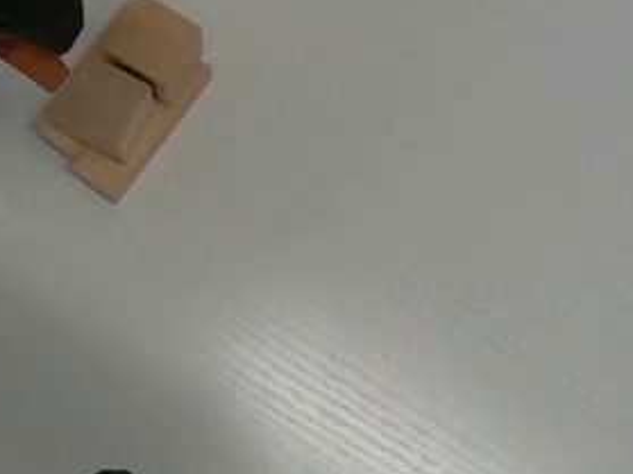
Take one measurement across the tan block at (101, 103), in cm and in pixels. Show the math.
Physical span ≈ 3.7 cm
Edge pixels: (82, 144), (119, 69)
Span in pixels = sqrt((119 - 82)^2 + (144 - 69)^2) = 84 px
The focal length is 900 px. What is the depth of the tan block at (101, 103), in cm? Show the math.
Distance from the camera = focal length * physical span / span in pixels = 900 * 3.7 / 84 = 39.6 cm
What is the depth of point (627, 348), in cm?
42.0
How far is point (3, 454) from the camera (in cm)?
40.3
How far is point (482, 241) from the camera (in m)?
0.418
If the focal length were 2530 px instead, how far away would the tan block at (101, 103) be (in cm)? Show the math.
Distance from the camera = focal length * physical span / span in pixels = 2530 * 3.7 / 84 = 111.4 cm
